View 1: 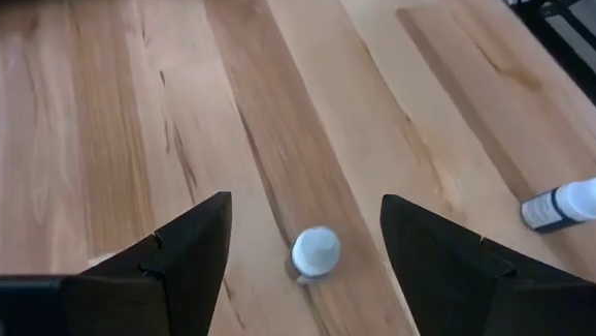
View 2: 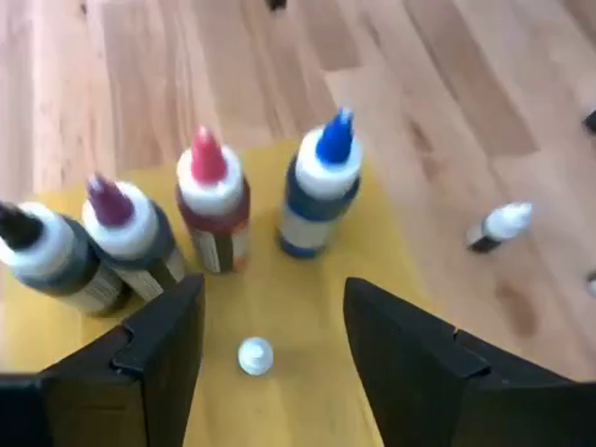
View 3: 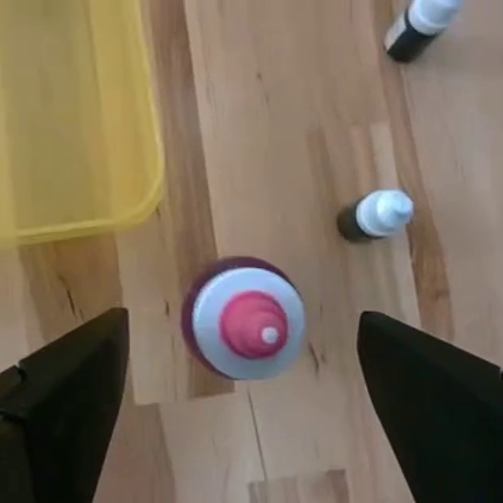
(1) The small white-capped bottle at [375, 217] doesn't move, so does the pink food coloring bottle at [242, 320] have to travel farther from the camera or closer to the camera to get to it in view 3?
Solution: farther
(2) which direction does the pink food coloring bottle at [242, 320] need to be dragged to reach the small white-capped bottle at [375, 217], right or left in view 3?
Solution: right
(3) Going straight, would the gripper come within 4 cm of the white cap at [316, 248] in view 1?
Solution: Yes.
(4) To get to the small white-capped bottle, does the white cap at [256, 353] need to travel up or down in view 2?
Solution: up
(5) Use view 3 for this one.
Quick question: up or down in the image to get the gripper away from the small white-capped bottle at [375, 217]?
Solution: down
